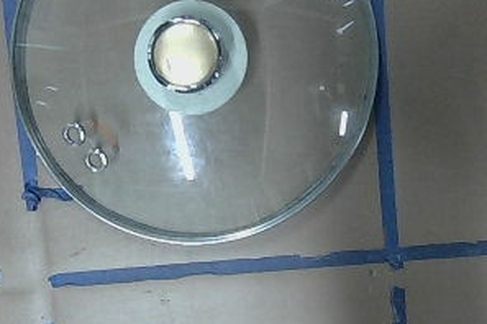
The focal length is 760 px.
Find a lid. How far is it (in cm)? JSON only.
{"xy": [197, 43], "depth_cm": 43.9}
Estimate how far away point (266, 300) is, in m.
0.517
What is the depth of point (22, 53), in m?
0.503
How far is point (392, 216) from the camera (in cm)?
50.7
